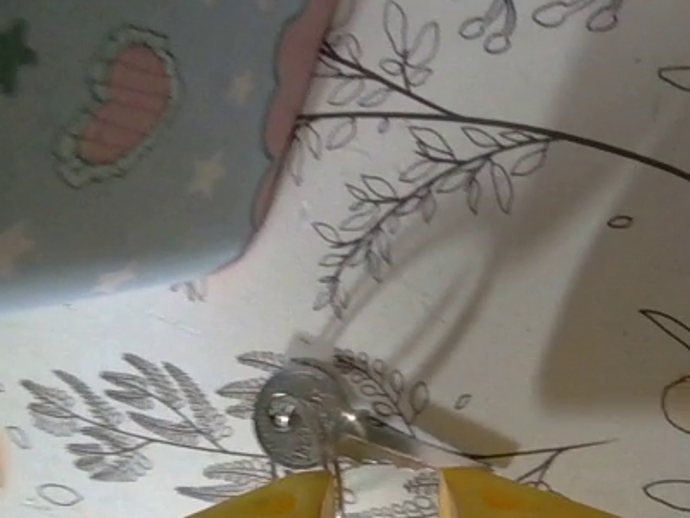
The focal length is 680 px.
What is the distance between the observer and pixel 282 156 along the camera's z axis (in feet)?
0.35

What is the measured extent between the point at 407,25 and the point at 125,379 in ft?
0.27

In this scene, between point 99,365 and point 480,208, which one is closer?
point 480,208

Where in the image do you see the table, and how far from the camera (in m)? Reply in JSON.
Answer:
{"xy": [651, 145], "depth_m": 0.084}

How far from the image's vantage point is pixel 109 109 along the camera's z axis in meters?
0.08

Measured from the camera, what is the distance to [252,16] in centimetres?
8.9

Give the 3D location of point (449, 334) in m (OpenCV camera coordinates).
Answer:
(0.015, 0.011, 0.099)

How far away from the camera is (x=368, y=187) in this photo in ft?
0.34

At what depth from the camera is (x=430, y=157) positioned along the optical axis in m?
0.10

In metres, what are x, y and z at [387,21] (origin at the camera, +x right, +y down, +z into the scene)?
(0.006, -0.035, 0.098)

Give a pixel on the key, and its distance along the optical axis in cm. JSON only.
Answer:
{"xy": [297, 420], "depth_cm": 11.2}

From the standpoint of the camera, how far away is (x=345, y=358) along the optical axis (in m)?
0.11

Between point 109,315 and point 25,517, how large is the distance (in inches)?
2.05

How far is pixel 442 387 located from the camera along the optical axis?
0.329 feet

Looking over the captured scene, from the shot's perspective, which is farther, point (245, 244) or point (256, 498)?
point (245, 244)

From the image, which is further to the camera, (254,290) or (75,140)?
(254,290)

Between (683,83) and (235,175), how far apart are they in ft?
0.20

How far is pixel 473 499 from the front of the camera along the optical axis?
79 millimetres

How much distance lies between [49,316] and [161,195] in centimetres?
6.0
